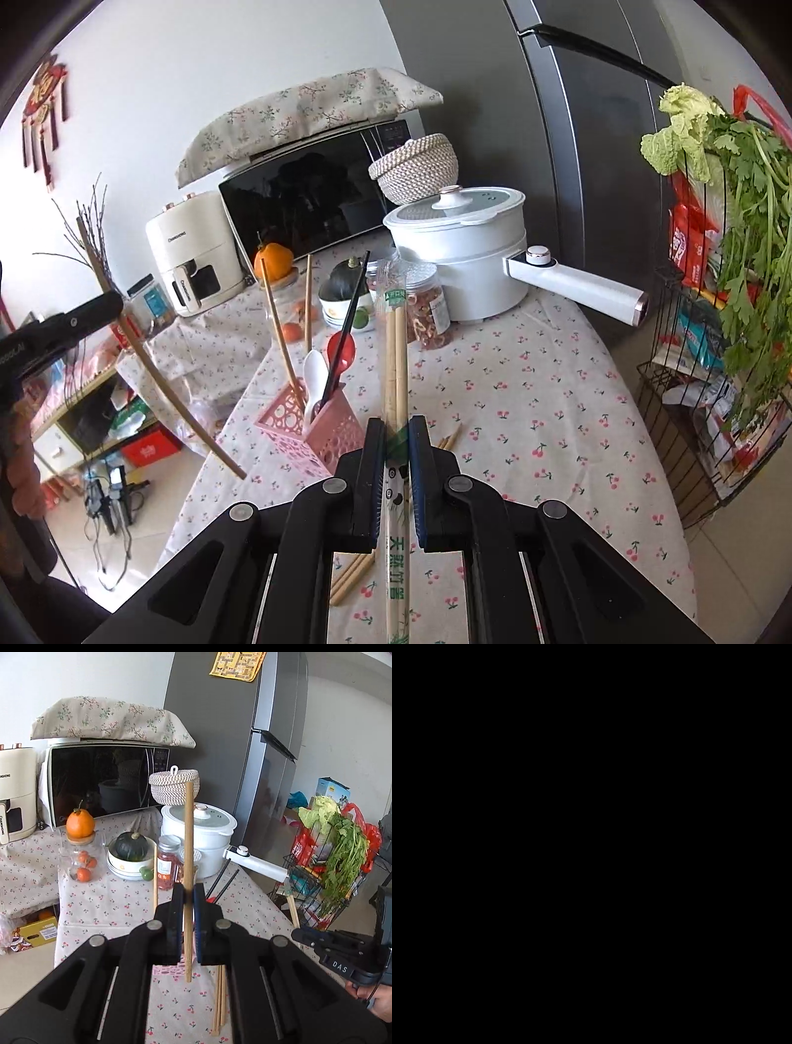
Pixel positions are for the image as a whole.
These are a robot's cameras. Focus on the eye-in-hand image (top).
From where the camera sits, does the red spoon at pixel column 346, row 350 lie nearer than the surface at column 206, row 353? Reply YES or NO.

YES.

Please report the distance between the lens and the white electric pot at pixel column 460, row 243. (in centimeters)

It's about 38.8 cm away.

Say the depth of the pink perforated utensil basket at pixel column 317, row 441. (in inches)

The depth is 10.4 in.

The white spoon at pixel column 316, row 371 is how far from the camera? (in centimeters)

Roughly 28.7 cm from the viewpoint.

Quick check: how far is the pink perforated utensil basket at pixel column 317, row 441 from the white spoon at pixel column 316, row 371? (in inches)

Best guess: 2.6 in.

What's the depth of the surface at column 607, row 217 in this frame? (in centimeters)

48.4 cm, roughly.

